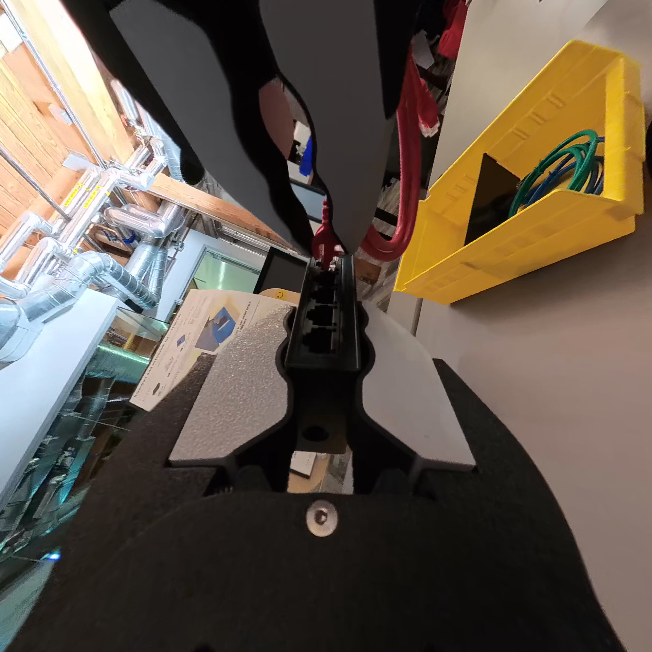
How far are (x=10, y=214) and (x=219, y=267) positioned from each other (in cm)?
242.5

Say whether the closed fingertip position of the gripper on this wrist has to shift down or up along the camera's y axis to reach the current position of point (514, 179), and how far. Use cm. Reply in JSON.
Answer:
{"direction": "up", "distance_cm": 22.0}

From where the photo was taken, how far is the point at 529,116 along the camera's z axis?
1.182ft

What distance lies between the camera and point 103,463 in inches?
195.26

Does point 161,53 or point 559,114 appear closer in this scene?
point 161,53

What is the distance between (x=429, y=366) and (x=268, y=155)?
0.307ft

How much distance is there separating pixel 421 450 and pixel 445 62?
17.864ft

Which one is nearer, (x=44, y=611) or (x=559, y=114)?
(x=44, y=611)

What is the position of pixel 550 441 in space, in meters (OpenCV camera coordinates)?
(0.218, 0.112, 0.266)

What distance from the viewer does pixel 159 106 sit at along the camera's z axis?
0.087m

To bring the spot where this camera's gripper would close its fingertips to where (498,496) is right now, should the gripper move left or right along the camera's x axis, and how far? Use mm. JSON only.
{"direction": "right", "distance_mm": 37}

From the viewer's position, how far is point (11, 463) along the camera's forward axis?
2.082 metres

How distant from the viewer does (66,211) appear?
2.467 meters

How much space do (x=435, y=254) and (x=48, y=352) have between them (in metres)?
3.127

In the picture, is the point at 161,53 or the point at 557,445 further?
the point at 557,445

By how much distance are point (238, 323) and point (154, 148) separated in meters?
3.087

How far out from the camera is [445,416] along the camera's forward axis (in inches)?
2.89

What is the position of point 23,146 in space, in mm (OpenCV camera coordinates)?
(-2559, -1517, 2317)

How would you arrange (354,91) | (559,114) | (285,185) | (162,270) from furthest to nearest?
(162,270) → (559,114) → (285,185) → (354,91)

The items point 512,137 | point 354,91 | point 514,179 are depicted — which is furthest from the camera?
point 514,179

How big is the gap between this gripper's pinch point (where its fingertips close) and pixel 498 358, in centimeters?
31.6

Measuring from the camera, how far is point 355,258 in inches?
129.09

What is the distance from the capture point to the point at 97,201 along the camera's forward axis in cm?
251.1

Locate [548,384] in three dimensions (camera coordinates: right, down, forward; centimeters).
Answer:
(23.4, 6.1, 28.8)

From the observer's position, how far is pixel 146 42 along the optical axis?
0.075 meters

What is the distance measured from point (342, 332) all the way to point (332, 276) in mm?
41

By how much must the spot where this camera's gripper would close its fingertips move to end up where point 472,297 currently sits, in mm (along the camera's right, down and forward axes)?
(243, -38, 307)
